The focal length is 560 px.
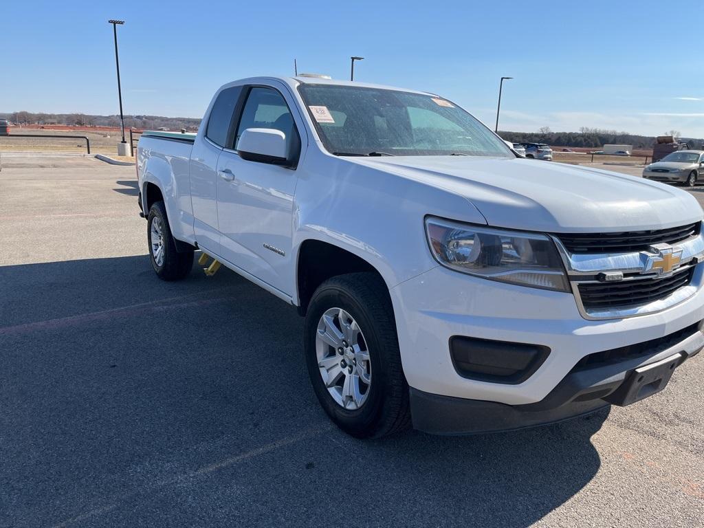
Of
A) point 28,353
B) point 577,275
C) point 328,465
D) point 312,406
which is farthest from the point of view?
point 28,353

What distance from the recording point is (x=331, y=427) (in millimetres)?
3107

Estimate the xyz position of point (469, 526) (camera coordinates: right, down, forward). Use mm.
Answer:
(497, 1115, 2359)

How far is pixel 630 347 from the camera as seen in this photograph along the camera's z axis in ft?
7.97

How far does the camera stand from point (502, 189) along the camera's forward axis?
2.46 m

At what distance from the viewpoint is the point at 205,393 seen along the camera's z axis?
345 centimetres

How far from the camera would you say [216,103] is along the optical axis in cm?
480

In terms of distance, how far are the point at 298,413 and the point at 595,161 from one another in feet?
153

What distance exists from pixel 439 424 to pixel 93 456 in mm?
1706

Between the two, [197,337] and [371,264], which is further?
[197,337]

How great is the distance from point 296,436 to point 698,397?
8.63 ft

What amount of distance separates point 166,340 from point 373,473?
221 centimetres

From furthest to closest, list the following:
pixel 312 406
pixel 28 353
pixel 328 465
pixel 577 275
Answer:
pixel 28 353 > pixel 312 406 > pixel 328 465 > pixel 577 275

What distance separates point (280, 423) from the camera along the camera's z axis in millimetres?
3113

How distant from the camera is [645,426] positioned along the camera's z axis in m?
3.21

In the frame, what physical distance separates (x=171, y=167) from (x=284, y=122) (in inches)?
75.6

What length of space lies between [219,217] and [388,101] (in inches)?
60.4

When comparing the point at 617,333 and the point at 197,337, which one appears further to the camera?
the point at 197,337

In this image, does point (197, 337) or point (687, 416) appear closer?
point (687, 416)

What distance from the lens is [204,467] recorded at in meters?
2.70

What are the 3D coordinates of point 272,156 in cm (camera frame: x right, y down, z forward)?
(-46, -63, 325)

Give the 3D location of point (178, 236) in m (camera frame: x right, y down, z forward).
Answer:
(-1.63, -0.25, 5.21)

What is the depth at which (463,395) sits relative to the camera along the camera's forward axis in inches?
94.1
